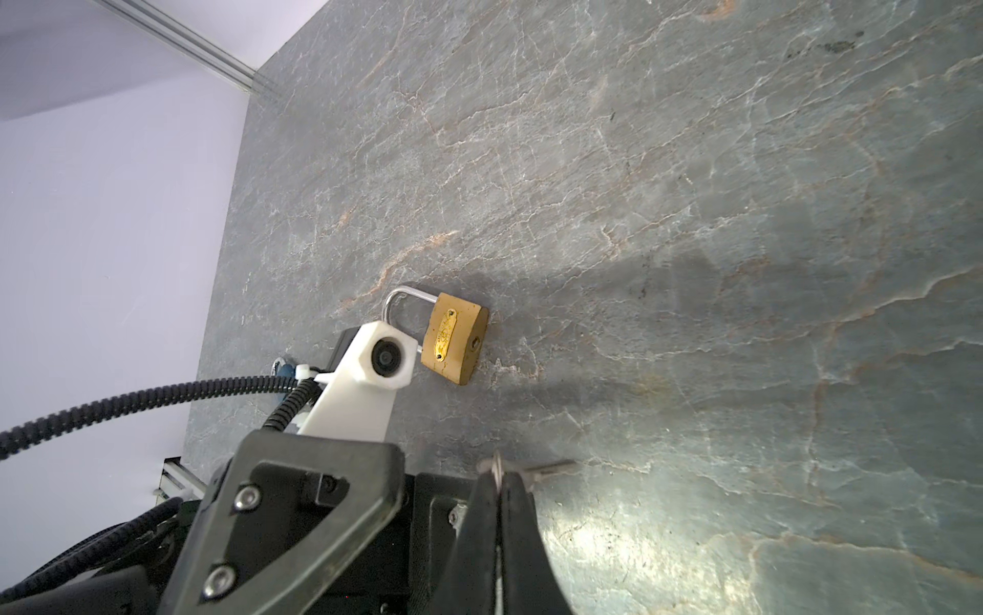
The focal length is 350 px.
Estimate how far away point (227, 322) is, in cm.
56.5
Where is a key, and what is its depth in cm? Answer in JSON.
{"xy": [551, 468], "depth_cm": 21.5}
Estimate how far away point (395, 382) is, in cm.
14.9
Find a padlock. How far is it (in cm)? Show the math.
Location: (454, 346)
Endpoints: (420, 360), (444, 293)
Size in the image = sqrt((444 - 420)^2 + (360 - 293)^2) = 71 px
True size: about 5.4 cm
Depth = focal length * true size / size in the image = 350 * 5.4 / 71 = 26.6 cm
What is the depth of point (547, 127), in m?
0.26
